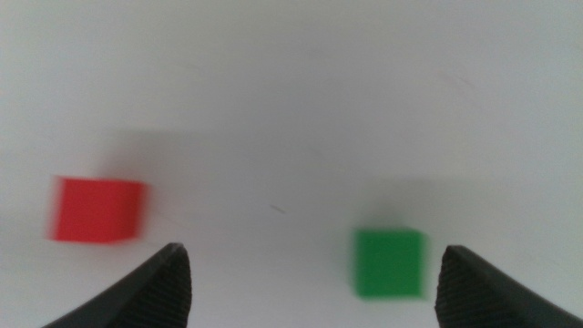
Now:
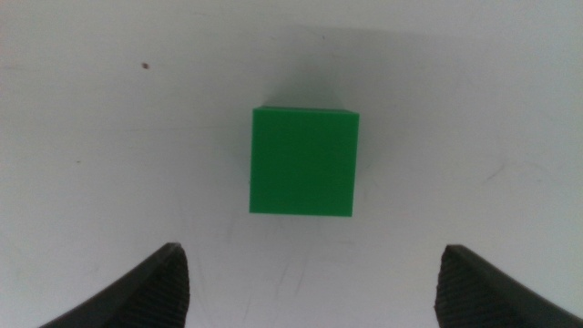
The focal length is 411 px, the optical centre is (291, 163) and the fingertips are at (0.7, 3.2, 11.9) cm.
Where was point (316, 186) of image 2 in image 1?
[396, 276]
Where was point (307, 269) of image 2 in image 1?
out of view
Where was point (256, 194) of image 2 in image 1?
[361, 284]
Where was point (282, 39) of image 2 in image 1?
[367, 187]
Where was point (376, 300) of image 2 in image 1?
out of view
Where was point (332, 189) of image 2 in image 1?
[406, 277]
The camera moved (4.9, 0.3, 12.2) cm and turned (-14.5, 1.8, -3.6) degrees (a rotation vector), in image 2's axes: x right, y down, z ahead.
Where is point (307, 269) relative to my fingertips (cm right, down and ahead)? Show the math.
Match in image 1: out of view, so can't triangulate
Estimated depth ≈ 25.5 cm
Right of the camera = (x - centre x) · depth / focal length = (307 - 291) · 25.5 / 411 = 1.0 cm
Down from the camera = (y - centre y) · depth / focal length = (269 - 163) · 25.5 / 411 = 6.6 cm
From the fingertips = (right, down, depth) - fingertips = (1.0, 6.6, 25.5) - (0.7, 3.2, 11.9) = (0.3, 3.4, 13.6) cm
Would closing now pinch that exact spot? no
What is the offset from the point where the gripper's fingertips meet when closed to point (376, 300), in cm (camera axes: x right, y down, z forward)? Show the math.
Match in image 1: out of view, so can't triangulate
Estimated depth ≈ 25.9 cm
Right of the camera = (x - centre x) · depth / focal length = (376 - 291) · 25.9 / 411 = 5.4 cm
Down from the camera = (y - centre y) · depth / focal length = (300 - 163) · 25.9 / 411 = 8.6 cm
From the fingertips = (right, down, depth) - fingertips = (5.4, 8.6, 25.9) - (0.7, 3.2, 11.9) = (4.7, 5.4, 14.0) cm
Would closing now pinch that exact spot? no
